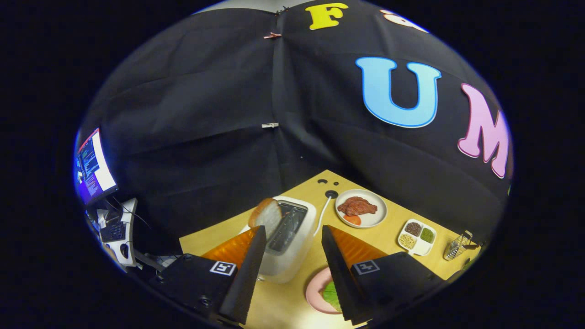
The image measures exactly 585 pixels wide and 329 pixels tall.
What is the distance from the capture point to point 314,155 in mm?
864

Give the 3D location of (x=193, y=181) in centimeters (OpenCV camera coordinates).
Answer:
(-56.2, 6.9, 66.9)

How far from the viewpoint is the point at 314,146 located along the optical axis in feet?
2.716

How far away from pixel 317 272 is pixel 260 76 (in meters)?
1.015

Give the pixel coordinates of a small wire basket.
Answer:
(457, 246)

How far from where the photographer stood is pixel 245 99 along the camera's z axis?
2.221 ft

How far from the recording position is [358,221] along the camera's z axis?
17.79 inches

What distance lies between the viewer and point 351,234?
0.416 m

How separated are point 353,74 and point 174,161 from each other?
94.0 centimetres

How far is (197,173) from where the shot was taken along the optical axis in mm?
674

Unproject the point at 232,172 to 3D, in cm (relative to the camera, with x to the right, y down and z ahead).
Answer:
(-37.2, 1.6, 80.6)

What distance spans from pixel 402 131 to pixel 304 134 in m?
0.543

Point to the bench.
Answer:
(292, 301)

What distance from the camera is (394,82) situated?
1.156 ft

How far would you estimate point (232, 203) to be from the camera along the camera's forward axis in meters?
0.856

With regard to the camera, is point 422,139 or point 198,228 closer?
point 422,139

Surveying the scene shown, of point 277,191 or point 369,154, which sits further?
point 277,191

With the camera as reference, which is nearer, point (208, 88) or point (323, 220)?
point (323, 220)

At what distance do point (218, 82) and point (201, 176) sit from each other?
1.873 ft
